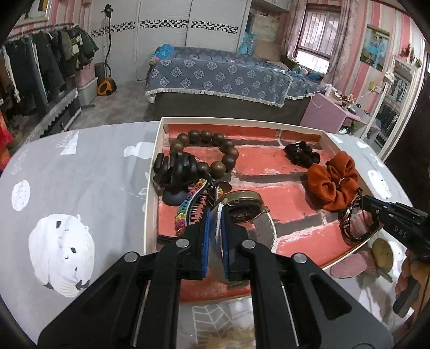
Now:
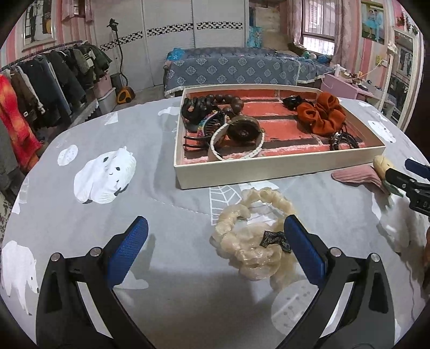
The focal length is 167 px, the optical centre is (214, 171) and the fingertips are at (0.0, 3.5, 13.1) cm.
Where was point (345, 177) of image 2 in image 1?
[344, 273]
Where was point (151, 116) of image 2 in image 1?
[114, 155]
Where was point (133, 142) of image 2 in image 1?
[88, 206]
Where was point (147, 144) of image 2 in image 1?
[105, 214]
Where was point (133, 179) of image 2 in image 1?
[93, 276]
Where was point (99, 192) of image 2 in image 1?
[57, 278]
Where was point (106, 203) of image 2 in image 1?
[70, 297]
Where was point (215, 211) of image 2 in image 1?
[200, 333]
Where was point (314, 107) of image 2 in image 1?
[328, 173]
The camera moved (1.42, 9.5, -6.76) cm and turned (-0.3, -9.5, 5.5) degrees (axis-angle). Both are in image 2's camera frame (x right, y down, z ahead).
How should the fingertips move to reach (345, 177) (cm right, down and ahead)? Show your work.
Match in image 1: (344, 273)
Lens distortion: too large to triangulate
Depth by eye ≈ 16.1 cm
Right of the camera ≈ 16.4 cm
Down from the camera ≈ 0.8 cm
From the fingertips = (right, down, depth) - fingertips = (16.4, 0.8, 16.1) - (0.0, 3.5, 13.1) = (16.4, -2.7, 3.0) cm
Between the fingers? no
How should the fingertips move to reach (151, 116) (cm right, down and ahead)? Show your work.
Match in image 1: (114, 155)
Lens distortion: too large to triangulate
Depth by eye ≈ 29.8 cm
Right of the camera ≈ -12.4 cm
Down from the camera ≈ -10.8 cm
From the fingertips = (right, down, depth) - fingertips = (-12.4, -10.8, 29.8) - (0.0, 3.5, 13.1) = (-12.4, -14.3, 16.7) cm
Between the fingers? no
